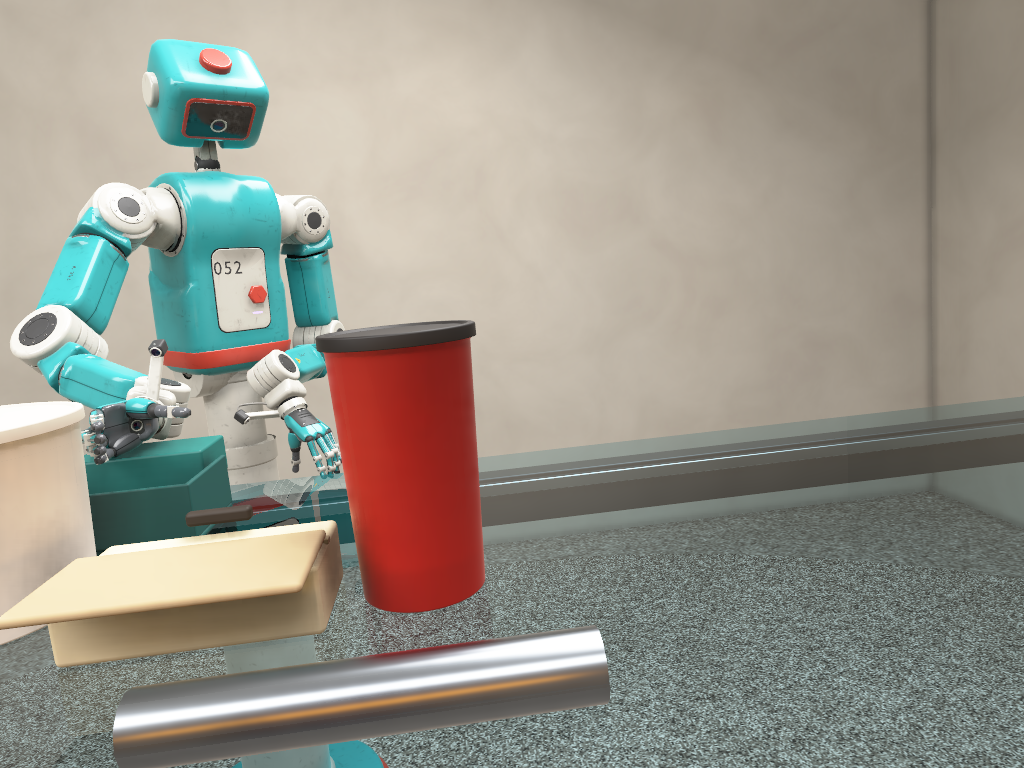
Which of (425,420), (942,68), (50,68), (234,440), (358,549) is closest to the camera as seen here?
(425,420)

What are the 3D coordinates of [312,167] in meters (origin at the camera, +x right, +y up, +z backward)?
(-0.729, 0.791, -2.638)

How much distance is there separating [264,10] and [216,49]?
175.6cm

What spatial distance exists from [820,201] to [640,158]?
746 millimetres

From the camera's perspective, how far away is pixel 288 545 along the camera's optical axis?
1.483 ft

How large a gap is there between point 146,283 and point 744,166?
7.519ft

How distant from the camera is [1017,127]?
95.88 inches

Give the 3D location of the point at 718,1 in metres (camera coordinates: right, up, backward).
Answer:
(0.773, 1.431, -2.701)

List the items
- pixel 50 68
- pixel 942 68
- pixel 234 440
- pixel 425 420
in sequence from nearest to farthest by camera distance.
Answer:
pixel 425 420 < pixel 234 440 < pixel 50 68 < pixel 942 68

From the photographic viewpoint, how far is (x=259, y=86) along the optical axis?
3.498ft

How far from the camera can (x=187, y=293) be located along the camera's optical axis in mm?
1073

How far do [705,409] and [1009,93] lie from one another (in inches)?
58.82

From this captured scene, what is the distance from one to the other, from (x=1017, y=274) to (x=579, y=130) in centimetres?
161.8

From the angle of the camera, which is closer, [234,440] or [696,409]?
[234,440]

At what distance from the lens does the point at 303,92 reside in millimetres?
2600

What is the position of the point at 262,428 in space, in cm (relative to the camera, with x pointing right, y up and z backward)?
(-41.6, -7.4, -120.4)

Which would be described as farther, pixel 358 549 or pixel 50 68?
pixel 50 68

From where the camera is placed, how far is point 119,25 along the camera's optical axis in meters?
2.510

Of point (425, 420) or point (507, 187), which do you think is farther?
point (507, 187)

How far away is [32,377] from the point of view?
264.2 cm

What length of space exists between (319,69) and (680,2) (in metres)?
1.354

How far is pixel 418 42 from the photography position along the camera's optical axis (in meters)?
2.615

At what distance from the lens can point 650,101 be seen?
272.6 cm
